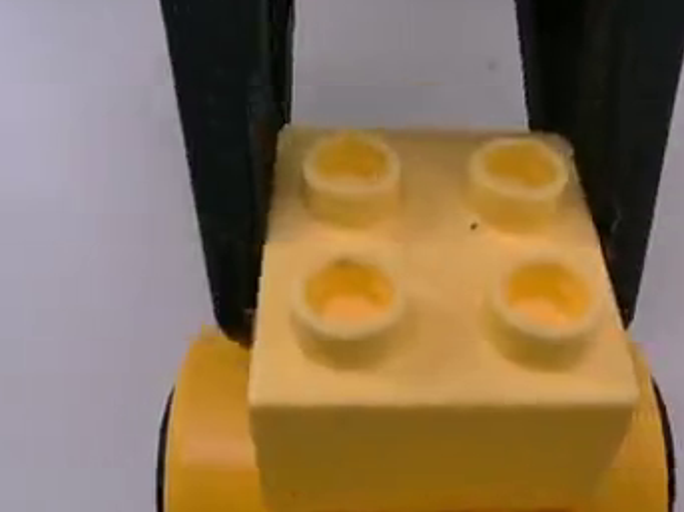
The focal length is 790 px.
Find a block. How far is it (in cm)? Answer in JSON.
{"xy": [443, 357], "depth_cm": 6.6}
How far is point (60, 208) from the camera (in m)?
0.15
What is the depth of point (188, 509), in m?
0.08
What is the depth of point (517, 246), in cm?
7.5
